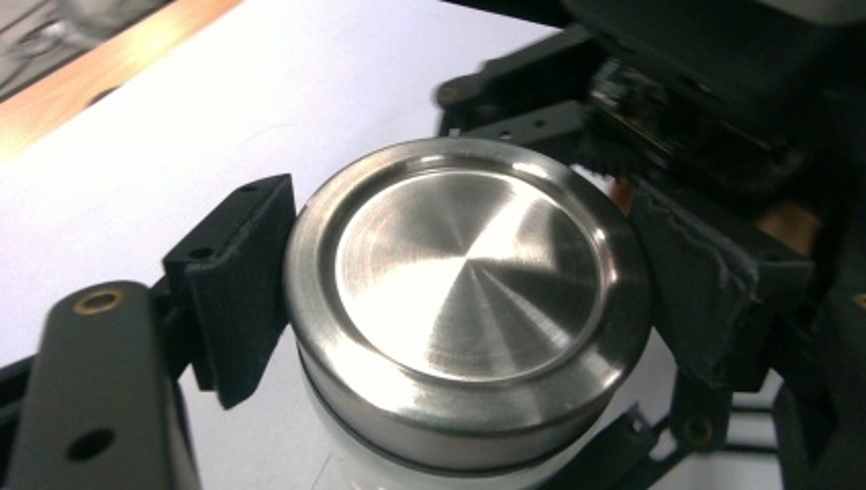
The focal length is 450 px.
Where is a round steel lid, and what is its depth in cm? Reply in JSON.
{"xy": [466, 282], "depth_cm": 8.3}
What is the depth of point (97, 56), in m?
0.404
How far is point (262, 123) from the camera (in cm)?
33.2
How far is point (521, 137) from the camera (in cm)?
12.8
